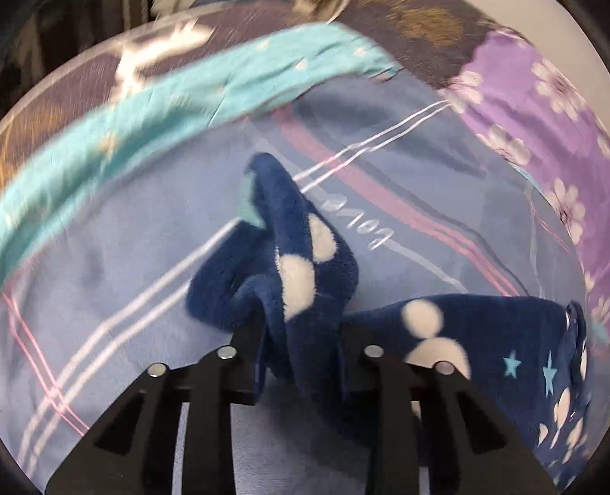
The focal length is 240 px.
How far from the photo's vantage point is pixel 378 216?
0.212 m

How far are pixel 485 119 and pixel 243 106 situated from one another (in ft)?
2.376

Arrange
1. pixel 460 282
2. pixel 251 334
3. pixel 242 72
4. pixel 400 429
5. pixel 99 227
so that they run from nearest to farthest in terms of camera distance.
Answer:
pixel 400 429 → pixel 251 334 → pixel 99 227 → pixel 460 282 → pixel 242 72

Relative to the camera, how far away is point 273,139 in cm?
23.0

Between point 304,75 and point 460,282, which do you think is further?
point 304,75

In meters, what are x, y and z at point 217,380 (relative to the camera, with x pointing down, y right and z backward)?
(0.040, -0.027, -0.061)

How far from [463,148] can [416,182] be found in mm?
217

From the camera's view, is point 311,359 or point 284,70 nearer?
point 311,359

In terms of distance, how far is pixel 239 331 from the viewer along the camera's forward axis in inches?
3.42

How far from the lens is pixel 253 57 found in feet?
0.887

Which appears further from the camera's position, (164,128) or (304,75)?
(304,75)

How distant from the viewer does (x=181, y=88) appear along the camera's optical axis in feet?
0.709

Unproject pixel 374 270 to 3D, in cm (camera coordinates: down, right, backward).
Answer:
(1.7, 5.3, -17.9)

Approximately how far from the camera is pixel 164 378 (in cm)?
6.0

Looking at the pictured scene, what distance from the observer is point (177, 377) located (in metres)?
0.066

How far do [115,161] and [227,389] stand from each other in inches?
8.60

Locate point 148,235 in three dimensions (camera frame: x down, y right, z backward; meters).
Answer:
(-0.009, -0.113, -0.145)

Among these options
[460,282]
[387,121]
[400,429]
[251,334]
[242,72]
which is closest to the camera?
[400,429]

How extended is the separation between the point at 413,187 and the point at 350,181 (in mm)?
77

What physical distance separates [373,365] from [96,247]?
0.621 ft

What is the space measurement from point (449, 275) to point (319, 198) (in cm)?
13.5

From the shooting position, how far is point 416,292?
0.169 m

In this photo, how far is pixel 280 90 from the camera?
25.1 centimetres
